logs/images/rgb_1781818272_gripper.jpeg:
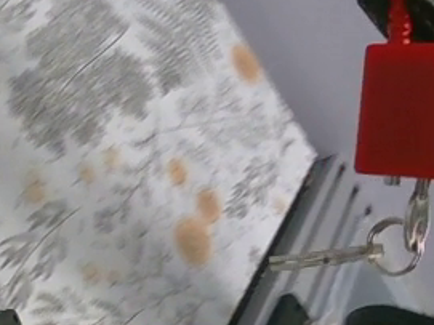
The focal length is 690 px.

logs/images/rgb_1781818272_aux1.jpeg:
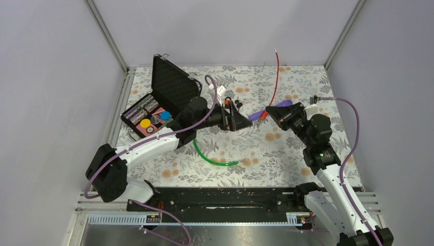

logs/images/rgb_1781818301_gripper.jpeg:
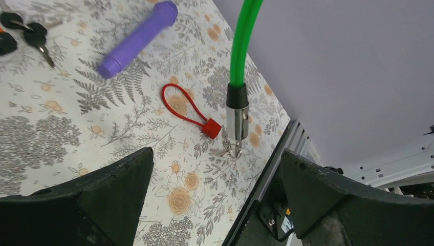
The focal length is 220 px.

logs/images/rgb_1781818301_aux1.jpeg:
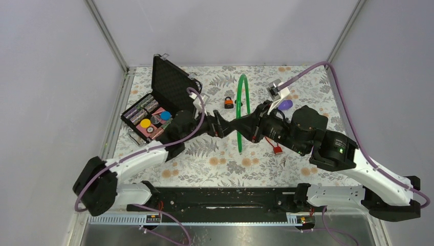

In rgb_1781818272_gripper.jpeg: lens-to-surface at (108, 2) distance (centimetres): 55
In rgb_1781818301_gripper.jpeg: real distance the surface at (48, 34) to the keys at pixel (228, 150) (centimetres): 35
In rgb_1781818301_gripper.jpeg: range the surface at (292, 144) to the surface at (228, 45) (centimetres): 35
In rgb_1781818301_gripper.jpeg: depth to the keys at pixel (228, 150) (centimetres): 47
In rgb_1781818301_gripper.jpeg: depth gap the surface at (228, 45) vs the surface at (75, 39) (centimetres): 30
